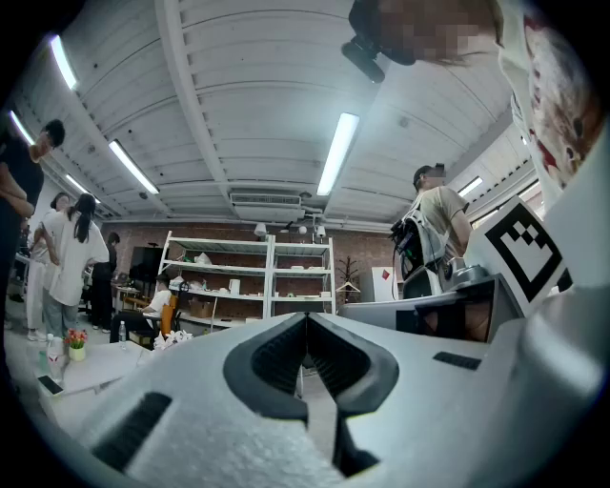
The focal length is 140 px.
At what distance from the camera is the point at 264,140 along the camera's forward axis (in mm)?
1749

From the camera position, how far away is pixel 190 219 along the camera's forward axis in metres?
3.065

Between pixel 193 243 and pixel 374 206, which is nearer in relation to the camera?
pixel 193 243

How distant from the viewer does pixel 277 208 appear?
109.47 inches

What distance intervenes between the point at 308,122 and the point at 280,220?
6.789ft

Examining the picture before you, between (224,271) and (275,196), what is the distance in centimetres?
173.7

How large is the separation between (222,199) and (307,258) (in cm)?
239.0

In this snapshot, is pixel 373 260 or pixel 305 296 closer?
pixel 305 296

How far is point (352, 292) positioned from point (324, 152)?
2.542m

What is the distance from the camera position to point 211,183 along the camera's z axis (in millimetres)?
2166

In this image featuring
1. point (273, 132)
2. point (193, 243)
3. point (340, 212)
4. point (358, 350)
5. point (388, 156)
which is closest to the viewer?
point (358, 350)

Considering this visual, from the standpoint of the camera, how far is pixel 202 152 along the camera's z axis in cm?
157.4

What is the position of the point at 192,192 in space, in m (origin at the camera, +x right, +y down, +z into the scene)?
(-2.550, -1.149, 2.650)

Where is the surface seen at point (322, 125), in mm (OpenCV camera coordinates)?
(225, -1526, 1550)

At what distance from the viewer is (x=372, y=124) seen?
146.9cm

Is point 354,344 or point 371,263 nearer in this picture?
point 354,344

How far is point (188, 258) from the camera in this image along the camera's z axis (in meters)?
2.673

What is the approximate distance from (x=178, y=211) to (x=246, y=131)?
3.319 m

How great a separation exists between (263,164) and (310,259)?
6.830 feet

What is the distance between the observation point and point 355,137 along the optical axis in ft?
5.252

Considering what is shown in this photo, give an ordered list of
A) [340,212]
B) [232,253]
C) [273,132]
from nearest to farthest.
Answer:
[273,132]
[232,253]
[340,212]

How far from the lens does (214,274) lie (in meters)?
2.734

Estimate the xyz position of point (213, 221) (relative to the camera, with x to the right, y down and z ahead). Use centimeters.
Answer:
(-223.3, -52.3, 315.8)
